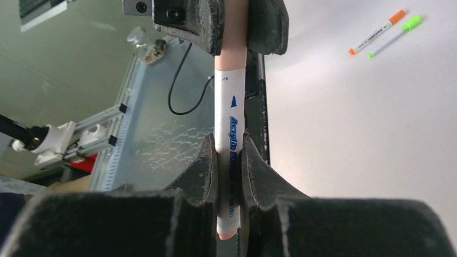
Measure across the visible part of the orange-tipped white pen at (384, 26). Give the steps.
Physical size ~ 12.5 cm
Edges: (350, 54), (404, 11)
Size in pixels = sqrt((404 - 350)**2 + (54 - 11)**2) = 69 px
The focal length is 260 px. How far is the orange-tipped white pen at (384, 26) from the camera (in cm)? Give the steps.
Depth = focal length * physical size / size in pixels = 260 * 12.5 / 69 = 47.1 cm
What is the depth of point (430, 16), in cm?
46.3
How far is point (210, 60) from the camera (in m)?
0.756
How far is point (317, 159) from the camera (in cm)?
44.1
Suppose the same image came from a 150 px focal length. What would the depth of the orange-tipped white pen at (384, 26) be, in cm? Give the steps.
Depth = focal length * physical size / size in pixels = 150 * 12.5 / 69 = 27.2 cm
